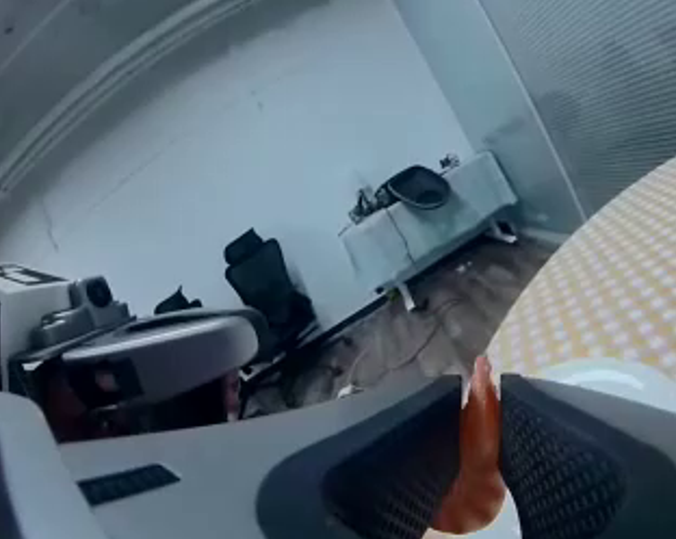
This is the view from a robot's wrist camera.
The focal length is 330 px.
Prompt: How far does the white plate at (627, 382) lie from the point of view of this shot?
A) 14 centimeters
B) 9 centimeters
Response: A

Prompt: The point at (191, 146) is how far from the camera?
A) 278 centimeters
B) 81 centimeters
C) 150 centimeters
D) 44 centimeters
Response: A

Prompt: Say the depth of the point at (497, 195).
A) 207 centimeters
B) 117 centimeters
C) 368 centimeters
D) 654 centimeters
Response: A

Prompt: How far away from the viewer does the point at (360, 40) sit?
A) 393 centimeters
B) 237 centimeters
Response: B

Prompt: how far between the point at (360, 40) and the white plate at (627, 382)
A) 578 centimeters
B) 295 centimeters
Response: B

